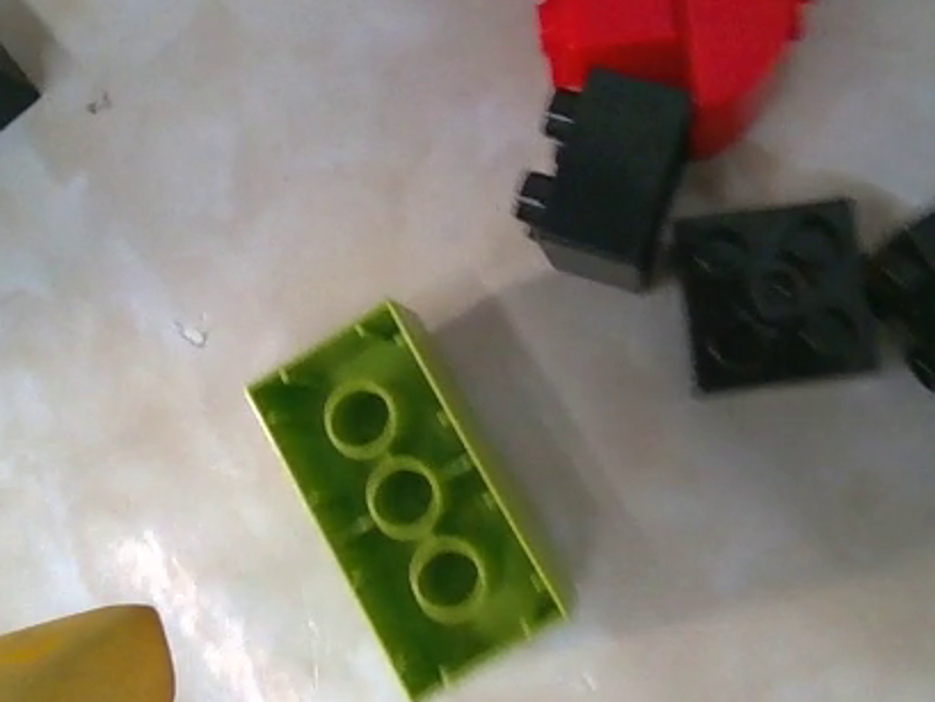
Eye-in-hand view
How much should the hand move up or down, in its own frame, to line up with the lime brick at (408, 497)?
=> Down 0.030 metres
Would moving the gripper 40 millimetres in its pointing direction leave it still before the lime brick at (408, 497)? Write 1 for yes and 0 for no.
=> 1
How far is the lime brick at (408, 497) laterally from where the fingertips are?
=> Left 0.028 metres
